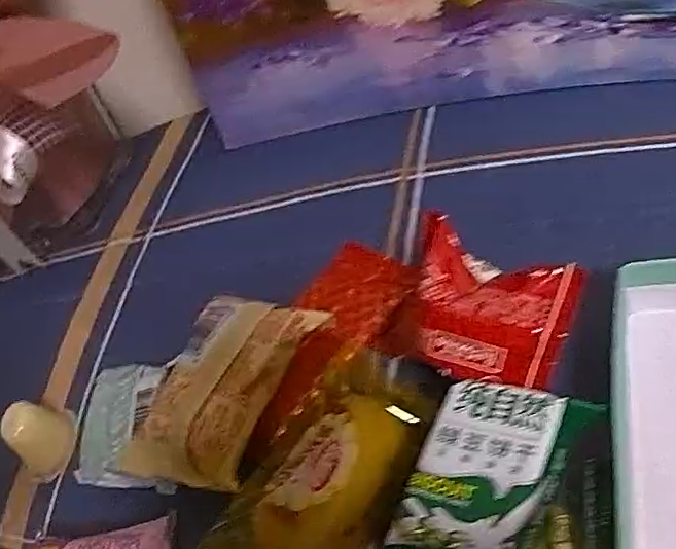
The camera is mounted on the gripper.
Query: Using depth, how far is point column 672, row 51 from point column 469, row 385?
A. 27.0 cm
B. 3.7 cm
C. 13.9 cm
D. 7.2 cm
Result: A. 27.0 cm
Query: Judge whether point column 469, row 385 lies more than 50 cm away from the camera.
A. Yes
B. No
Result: B. No
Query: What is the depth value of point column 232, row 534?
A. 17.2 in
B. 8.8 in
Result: B. 8.8 in
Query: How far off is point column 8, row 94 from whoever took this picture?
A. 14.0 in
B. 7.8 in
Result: A. 14.0 in
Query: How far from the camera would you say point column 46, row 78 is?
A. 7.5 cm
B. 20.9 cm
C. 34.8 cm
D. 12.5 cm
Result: C. 34.8 cm
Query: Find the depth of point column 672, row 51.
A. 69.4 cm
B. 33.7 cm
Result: B. 33.7 cm
